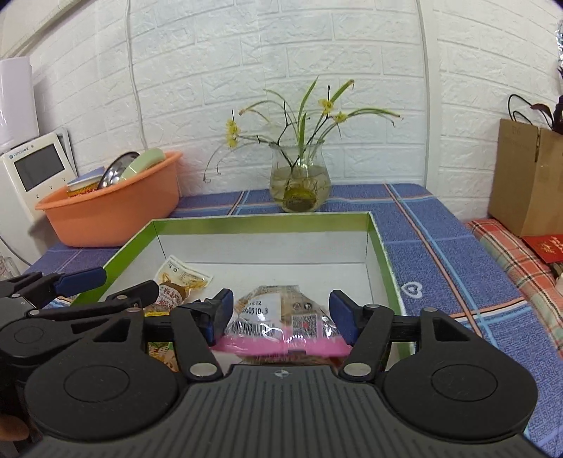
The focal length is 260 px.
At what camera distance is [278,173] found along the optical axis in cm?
45.1

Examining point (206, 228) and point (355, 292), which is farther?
point (206, 228)

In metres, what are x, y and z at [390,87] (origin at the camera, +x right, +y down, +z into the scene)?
(0.220, -0.292, 0.451)

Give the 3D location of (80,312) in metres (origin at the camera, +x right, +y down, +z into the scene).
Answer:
(-0.112, 0.046, 0.108)

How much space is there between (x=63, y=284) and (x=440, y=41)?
28.03 inches

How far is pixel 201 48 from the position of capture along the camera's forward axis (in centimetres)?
44.5

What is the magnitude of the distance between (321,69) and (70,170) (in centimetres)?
73.2

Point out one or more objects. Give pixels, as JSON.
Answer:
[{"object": "glass vase", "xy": [299, 189]}, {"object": "clear cookie bag", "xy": [282, 317]}, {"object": "brown paper bag", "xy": [524, 180]}]

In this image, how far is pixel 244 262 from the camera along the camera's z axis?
12.82 inches

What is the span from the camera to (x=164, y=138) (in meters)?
0.551

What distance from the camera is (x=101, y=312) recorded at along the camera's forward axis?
0.383 feet

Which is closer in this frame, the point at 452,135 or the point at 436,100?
the point at 436,100

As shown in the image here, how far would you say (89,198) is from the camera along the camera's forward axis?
32.4cm

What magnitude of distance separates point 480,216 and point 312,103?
520 millimetres

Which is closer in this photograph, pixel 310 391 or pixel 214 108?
pixel 310 391

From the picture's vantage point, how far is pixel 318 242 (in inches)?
11.77

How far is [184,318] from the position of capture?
0.278ft

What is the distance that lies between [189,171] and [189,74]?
8.99 inches
